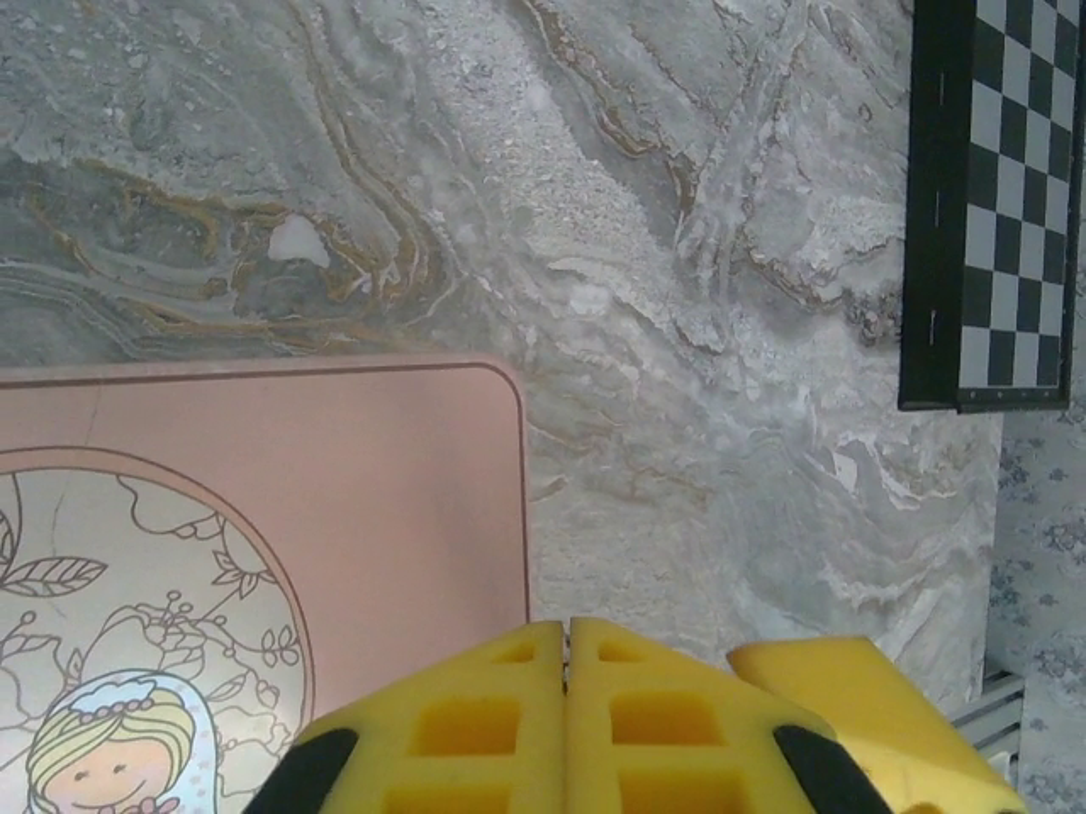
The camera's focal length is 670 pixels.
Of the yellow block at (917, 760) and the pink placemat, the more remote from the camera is the pink placemat.
